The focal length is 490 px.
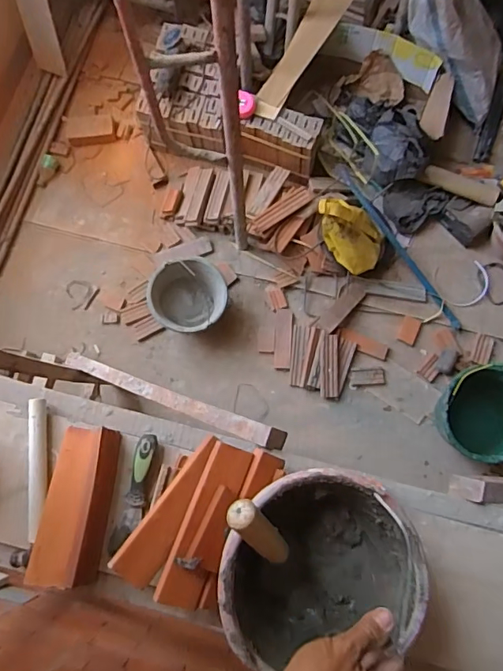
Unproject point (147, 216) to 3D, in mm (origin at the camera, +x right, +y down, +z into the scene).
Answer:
(-418, -477, 1982)

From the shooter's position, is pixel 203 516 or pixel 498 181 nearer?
pixel 203 516

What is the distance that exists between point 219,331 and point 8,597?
3.509 ft

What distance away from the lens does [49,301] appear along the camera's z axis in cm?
191.2

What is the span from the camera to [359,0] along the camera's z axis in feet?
6.98

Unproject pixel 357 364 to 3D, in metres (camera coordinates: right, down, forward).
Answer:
(0.390, 0.108, 1.783)

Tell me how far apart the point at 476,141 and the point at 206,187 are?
1143mm

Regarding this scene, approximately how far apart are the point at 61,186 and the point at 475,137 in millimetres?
1736

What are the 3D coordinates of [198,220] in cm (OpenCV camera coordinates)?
(-20.7, -44.9, 193.5)

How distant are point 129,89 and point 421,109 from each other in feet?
4.12

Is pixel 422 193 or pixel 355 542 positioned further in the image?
pixel 422 193

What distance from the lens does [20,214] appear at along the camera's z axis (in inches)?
80.75

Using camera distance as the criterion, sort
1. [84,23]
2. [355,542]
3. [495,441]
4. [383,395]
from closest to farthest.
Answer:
[355,542] → [495,441] → [383,395] → [84,23]

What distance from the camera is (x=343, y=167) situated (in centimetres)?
192.7

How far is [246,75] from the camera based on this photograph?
1.94 m

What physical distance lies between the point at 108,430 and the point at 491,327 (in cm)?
154.9

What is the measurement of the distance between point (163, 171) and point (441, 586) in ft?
5.88

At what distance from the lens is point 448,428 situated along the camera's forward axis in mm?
1554

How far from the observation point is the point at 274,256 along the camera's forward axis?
6.269ft

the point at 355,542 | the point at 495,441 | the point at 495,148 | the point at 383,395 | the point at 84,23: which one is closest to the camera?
the point at 355,542

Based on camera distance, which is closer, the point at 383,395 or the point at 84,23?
the point at 383,395

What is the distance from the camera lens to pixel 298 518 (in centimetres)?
65.6

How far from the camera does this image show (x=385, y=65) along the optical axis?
79.25 inches
